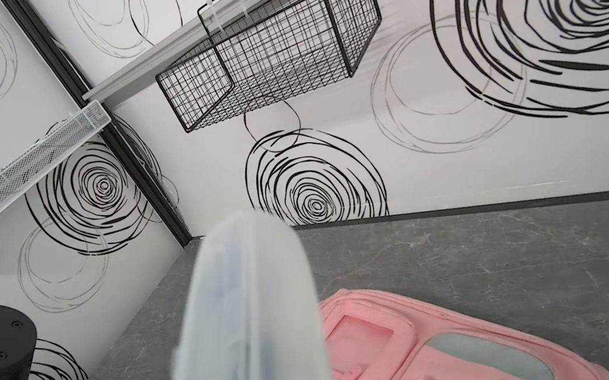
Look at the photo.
What's the range from the camera to the spot at [146, 70]? Measure in centimetres. Tell me briefly.
=> It's roughly 70.5 centimeters from the lens.
Say the depth of the spot at [383, 231]. Measure in centimetres. Tell me briefly.
=> The camera is 67.9 centimeters from the spot at [383, 231].
What's the camera depth reading for the spot at [589, 280]? Measure in centimetres. Tell me briefly.
=> Approximately 46.7 centimeters.
